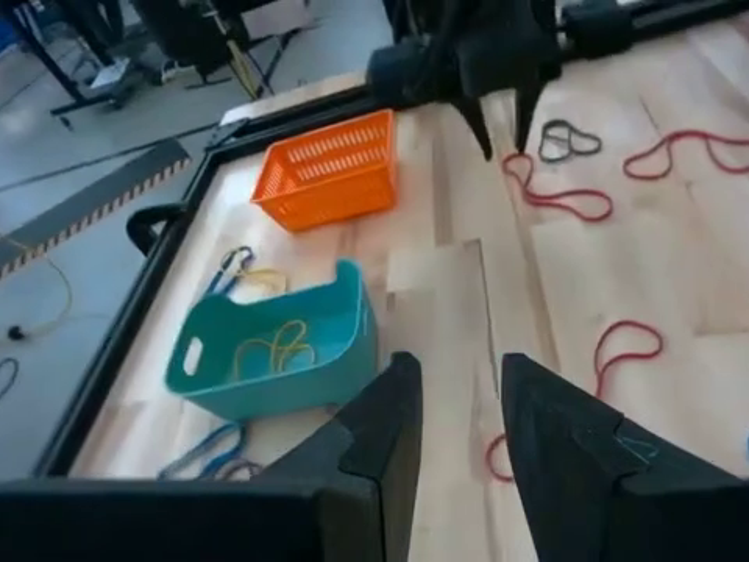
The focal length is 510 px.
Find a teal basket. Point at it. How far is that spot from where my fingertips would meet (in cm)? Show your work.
Where the fingertips would meet: at (463, 374), depth: about 11.0 cm
Teal basket: at (261, 392), depth: about 34.9 cm
Forward = object depth - fingertip depth = 34.9 - 11.0 = 23.9 cm
Right of the fingertips: about -11.7 cm
Down from the fingertips: about 5.5 cm
Total distance = sqrt(forward^2 + right^2 + down^2) = sqrt(23.9^2 + (-11.7)^2 + 5.5^2) = 27.2 cm
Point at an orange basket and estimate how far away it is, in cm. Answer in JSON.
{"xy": [312, 189], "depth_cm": 50.2}
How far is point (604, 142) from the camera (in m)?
0.492
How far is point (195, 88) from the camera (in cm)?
369.3
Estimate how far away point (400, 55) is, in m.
0.365
